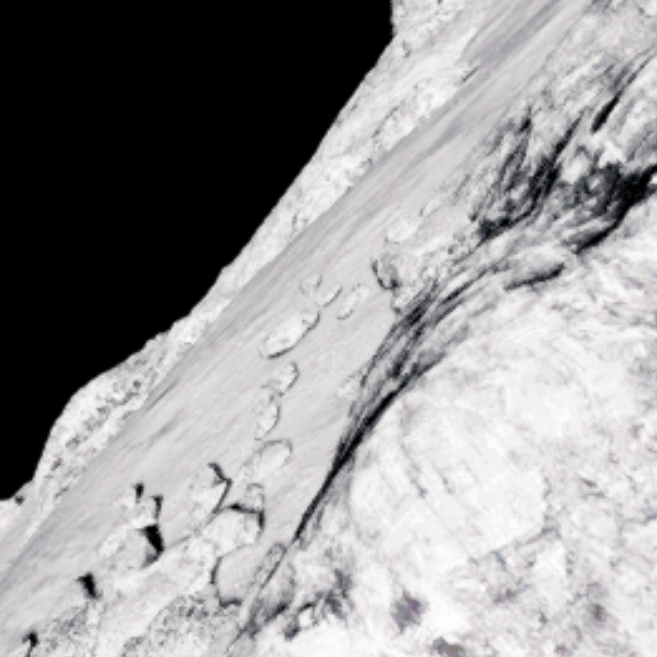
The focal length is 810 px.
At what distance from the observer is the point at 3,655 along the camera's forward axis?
44.8 feet

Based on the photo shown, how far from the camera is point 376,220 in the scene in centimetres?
1636

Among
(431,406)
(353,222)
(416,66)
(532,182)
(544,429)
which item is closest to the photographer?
(544,429)

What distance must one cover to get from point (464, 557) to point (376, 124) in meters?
17.3

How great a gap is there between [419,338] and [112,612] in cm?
601

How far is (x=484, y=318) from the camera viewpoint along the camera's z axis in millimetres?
7029

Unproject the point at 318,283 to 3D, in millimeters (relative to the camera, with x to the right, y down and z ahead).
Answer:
(-231, -753, 15963)

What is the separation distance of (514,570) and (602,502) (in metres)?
0.82

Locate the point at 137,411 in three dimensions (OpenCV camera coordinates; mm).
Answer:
(-5261, 2369, 21732)

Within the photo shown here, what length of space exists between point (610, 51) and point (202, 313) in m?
14.5

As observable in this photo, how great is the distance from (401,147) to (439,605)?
14.4 m

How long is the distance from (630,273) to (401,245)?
6.79m

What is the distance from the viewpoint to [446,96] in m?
19.4

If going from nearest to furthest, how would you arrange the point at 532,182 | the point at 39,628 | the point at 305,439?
the point at 532,182
the point at 305,439
the point at 39,628

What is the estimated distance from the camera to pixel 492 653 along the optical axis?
19.7ft

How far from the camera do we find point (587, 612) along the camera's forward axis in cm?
577

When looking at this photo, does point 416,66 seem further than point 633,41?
Yes

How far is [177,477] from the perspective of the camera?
45.2 ft

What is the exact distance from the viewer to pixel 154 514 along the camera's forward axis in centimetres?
1296

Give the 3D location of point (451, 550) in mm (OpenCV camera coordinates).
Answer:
(952, 1744, 6100)

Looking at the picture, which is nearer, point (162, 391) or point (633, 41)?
point (633, 41)

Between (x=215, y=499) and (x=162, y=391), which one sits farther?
(x=162, y=391)

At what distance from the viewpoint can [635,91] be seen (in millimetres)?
8151
